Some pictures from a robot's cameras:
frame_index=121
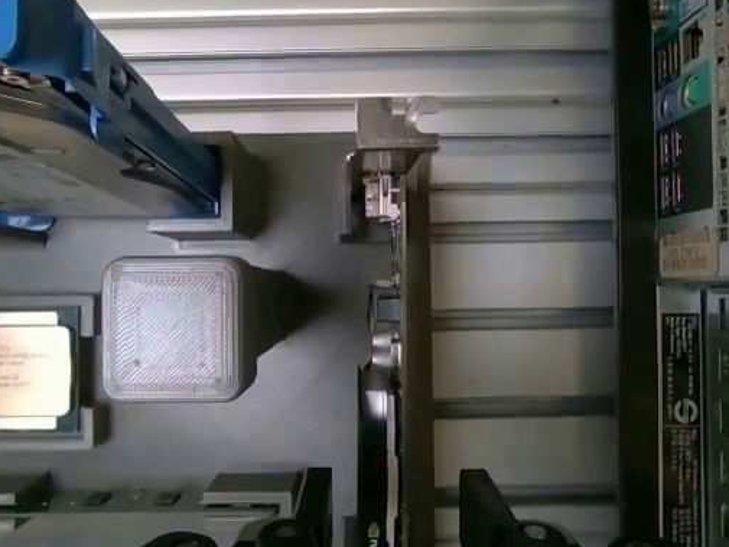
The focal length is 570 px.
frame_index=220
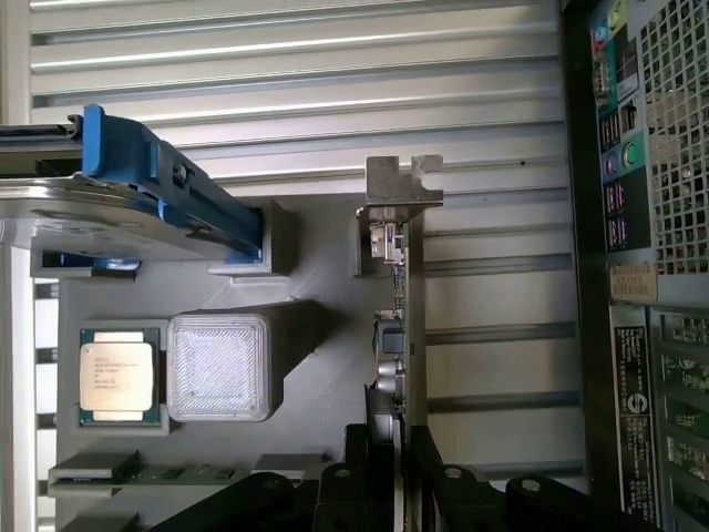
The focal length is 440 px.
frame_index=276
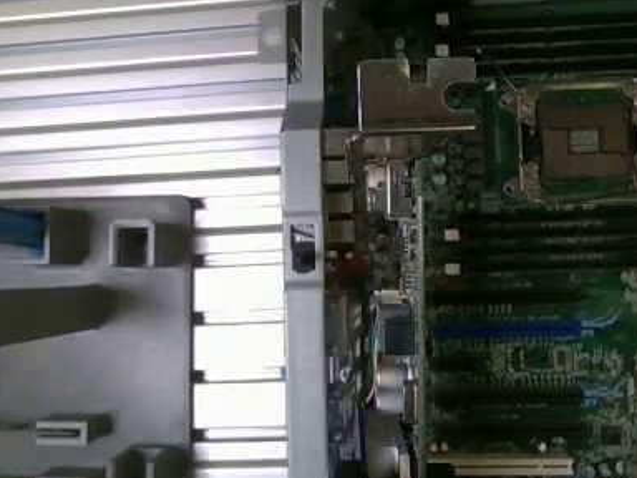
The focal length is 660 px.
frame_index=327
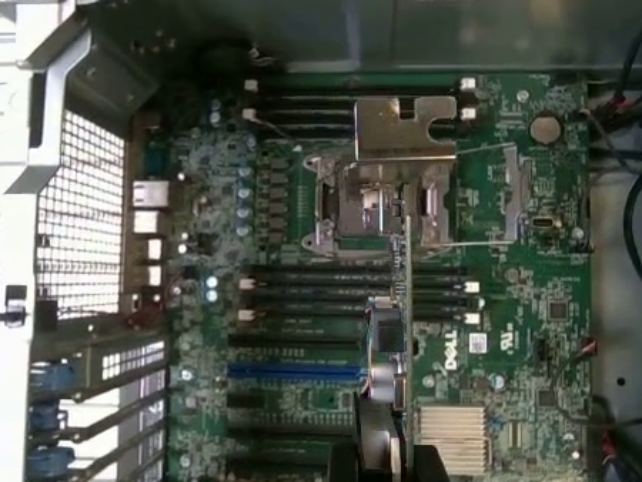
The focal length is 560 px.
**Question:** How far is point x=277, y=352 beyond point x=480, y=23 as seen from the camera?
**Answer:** 67 millimeters.

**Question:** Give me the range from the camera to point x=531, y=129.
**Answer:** 380 millimeters.

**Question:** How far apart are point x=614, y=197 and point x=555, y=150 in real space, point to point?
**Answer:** 52 millimeters.

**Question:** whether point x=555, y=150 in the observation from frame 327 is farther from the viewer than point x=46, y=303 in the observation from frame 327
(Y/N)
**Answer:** Y.

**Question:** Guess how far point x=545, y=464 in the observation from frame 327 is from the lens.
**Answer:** 367 millimeters.

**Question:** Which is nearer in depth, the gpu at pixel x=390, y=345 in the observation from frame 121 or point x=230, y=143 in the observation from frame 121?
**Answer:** The gpu at pixel x=390, y=345 in the observation from frame 121.

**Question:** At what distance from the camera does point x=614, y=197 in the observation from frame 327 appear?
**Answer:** 381 millimeters.

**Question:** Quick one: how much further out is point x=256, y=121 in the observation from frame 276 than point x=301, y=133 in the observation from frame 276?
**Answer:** 175 millimeters.

